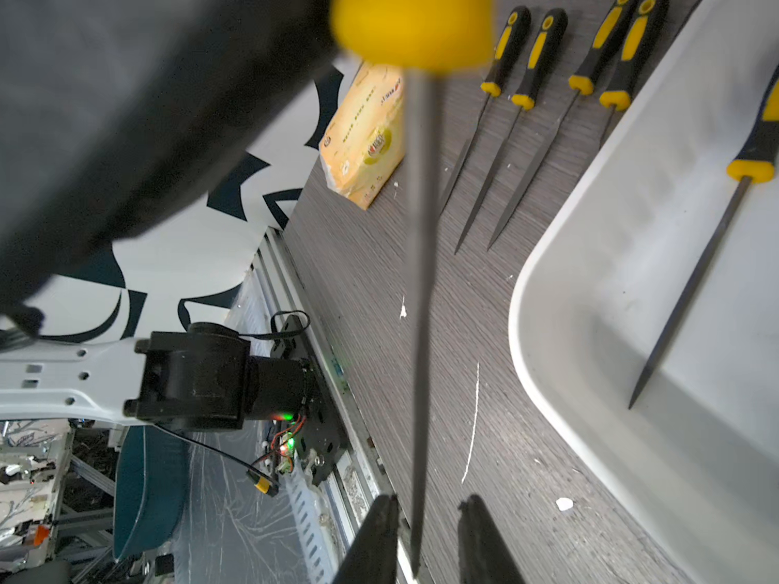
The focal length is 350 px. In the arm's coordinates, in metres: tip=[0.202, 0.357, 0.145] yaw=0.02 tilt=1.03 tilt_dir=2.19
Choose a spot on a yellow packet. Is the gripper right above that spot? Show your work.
Yellow packet: at (364, 140)
Where the gripper would land: (602, 476)
Gap right in the picture ≈ -0.168 m
Gap up in the picture ≈ 0.275 m
Picture right, in the arm's axes = (cos(yaw), sin(yaw)) = (cos(0.02), sin(0.02)) = (1.000, 0.020)
Picture up, in the arm's axes = (-sin(yaw), cos(yaw)) = (-0.020, 1.000)
Move = gap right * picture right + gap up * picture up = -0.168 * (1.000, 0.020) + 0.275 * (-0.020, 1.000) = (-0.174, 0.272) m
Goal = tip + move = (0.202, 0.357) + (-0.174, 0.272) = (0.028, 0.629) m
Length of the move = sqrt((-0.174)^2 + 0.272^2) = 0.323 m
Lined up (within 0.02 m)? 0.323 >= 0.02, so no
